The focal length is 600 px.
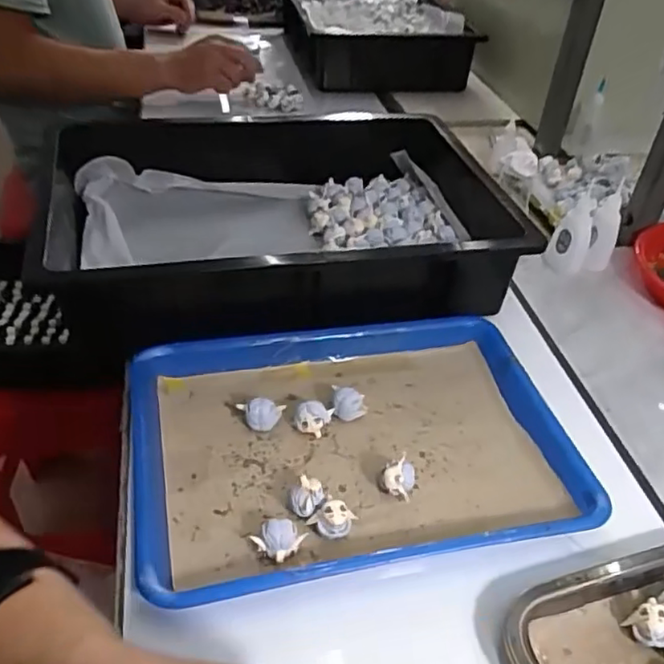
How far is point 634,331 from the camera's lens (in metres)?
0.618

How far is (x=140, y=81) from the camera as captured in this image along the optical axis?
4.470ft

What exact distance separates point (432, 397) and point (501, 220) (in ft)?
1.283

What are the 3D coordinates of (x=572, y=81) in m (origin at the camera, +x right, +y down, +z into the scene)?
(0.341, -0.339, 0.927)

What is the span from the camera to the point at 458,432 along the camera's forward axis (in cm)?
48.5

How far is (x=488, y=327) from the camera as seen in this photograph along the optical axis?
0.576 metres

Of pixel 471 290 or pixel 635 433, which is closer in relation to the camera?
pixel 635 433

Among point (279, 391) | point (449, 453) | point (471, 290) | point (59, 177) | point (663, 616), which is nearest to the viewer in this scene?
point (663, 616)

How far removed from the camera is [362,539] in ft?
1.318

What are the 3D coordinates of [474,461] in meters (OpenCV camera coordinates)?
(0.114, 0.106, 0.464)

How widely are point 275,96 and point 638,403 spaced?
106.5cm

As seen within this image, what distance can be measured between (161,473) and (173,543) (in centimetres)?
6.1

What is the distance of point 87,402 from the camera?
3.453ft

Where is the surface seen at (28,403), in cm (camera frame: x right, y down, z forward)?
(-52.4, 13.3, 104.8)

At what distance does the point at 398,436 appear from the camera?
48.1 cm

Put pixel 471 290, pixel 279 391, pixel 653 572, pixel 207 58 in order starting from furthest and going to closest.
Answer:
pixel 207 58 → pixel 471 290 → pixel 279 391 → pixel 653 572

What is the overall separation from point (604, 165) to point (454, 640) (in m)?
0.780

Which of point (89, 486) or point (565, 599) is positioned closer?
point (565, 599)

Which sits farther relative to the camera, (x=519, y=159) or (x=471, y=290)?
(x=519, y=159)

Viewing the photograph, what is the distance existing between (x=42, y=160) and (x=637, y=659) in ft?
5.350

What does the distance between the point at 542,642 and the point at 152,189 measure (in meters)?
0.701

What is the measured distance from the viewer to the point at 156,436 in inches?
18.67

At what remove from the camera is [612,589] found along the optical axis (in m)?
0.365
